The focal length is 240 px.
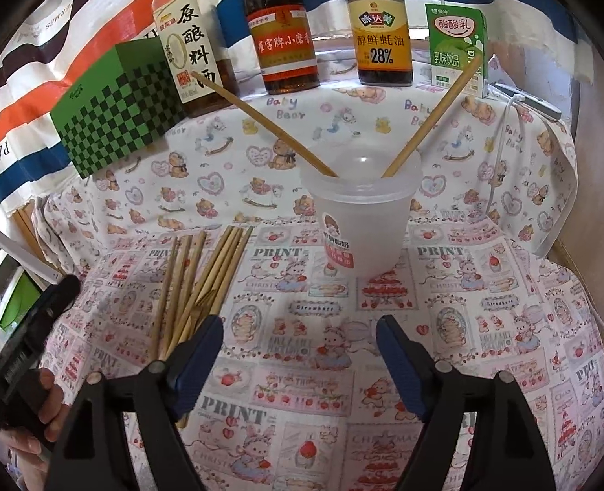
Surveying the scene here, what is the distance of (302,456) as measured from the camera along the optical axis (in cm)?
11.2

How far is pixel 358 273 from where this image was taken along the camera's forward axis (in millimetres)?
212

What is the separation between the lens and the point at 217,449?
0.387 ft

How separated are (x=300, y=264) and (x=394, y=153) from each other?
0.14m

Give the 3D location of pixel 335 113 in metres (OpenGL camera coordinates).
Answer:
(0.032, 0.127, -0.204)

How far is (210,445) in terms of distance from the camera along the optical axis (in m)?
0.12

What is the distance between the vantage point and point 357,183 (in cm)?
14.4

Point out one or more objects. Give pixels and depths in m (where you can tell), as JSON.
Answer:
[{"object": "translucent cup", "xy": [361, 217], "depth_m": 0.160}, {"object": "green checkered box", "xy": [117, 107], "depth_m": 0.171}, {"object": "green drink carton", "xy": [455, 44]}]

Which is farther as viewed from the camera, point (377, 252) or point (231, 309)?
point (231, 309)

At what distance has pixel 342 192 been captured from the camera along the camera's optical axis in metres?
0.15

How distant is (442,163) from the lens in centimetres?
22.2

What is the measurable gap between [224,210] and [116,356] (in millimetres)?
227

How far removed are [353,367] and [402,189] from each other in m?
0.13

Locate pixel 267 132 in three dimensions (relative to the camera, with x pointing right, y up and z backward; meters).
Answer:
(-0.035, 0.115, -0.223)

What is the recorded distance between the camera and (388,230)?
175 mm

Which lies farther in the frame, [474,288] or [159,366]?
[474,288]

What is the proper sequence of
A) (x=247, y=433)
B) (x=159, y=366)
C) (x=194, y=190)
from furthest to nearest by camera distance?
(x=194, y=190) → (x=247, y=433) → (x=159, y=366)

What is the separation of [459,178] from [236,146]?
10.02 inches
